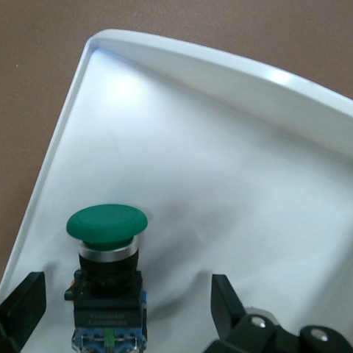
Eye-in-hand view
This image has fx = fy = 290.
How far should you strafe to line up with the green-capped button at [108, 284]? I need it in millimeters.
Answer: Roughly 11 millimeters left for the green-capped button at [108, 284].
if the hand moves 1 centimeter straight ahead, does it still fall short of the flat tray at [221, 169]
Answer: Yes
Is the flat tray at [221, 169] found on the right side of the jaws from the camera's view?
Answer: Yes
